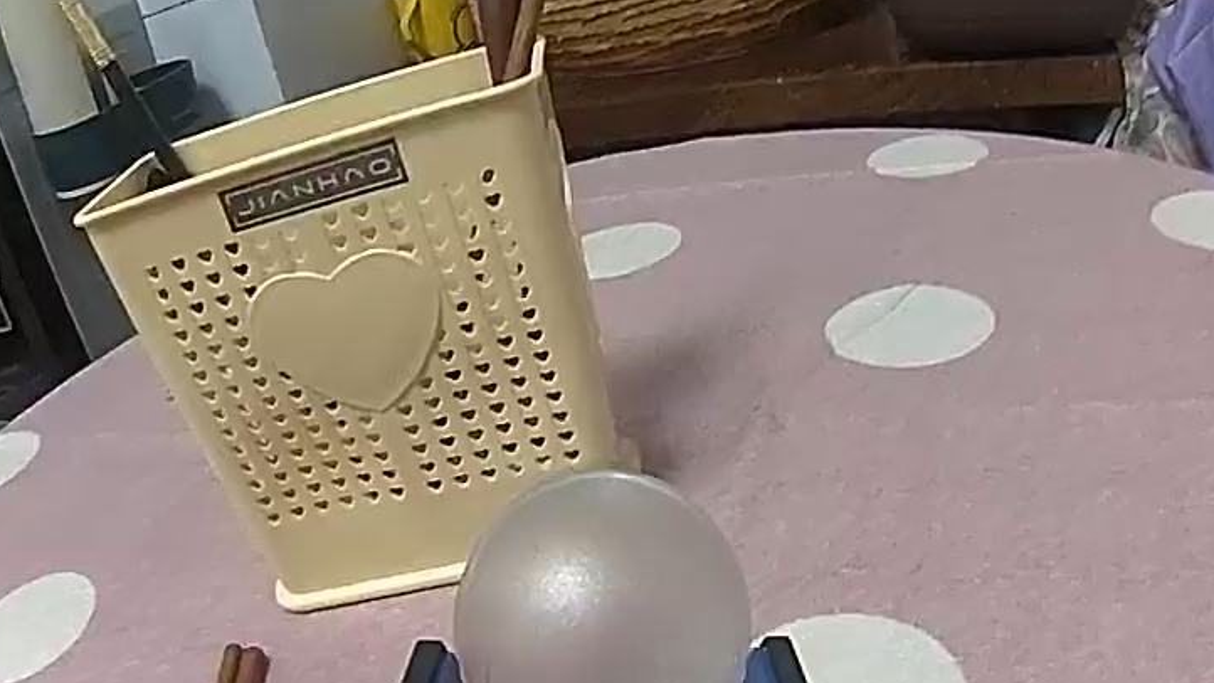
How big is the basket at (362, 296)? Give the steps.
Real span ≈ 16.9 cm
Opposite edges: (298, 103), (448, 581)
Apparent span = √((448 - 298)² + (581 - 103)²) = 501 px
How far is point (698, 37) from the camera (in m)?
0.849
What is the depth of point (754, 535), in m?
0.328
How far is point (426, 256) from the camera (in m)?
0.282
